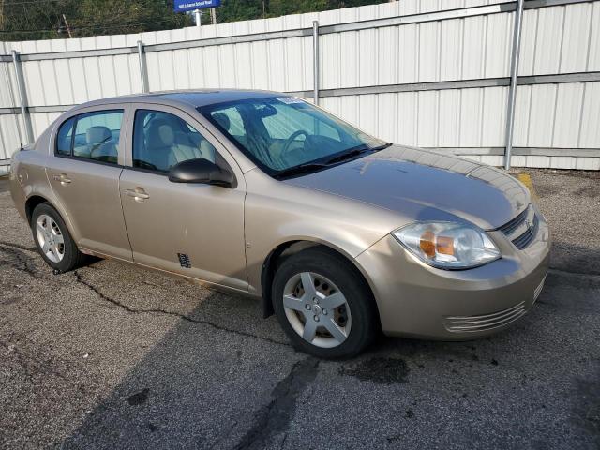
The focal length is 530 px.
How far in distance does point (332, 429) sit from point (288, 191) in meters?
1.36

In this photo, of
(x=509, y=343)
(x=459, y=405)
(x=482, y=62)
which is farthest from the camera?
(x=482, y=62)

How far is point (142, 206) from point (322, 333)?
1.64m

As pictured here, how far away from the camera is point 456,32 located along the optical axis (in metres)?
8.05

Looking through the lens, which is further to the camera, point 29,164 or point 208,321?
point 29,164

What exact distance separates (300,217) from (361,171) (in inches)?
23.4

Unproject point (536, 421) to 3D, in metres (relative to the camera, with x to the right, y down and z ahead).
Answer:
(1.15, 0.95, 2.56)

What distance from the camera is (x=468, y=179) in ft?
11.3

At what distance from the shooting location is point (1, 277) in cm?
494

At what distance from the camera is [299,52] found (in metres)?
9.13

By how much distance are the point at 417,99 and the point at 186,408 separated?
697 centimetres

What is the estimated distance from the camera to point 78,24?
147 feet

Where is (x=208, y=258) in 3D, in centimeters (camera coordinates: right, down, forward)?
(-62, 23, 361)

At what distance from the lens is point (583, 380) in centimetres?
288

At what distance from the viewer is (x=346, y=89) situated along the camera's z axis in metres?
9.01

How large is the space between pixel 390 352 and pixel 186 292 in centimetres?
188

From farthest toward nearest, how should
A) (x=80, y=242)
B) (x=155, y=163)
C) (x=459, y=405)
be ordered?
(x=80, y=242), (x=155, y=163), (x=459, y=405)

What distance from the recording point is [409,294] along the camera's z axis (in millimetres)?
2807

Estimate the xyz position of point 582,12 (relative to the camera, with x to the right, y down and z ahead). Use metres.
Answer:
(3.90, -2.93, 7.30)

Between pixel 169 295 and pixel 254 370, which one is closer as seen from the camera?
pixel 254 370

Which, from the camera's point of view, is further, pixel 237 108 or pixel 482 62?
pixel 482 62

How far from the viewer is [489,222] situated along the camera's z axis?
2928mm

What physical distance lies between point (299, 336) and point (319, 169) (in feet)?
3.52
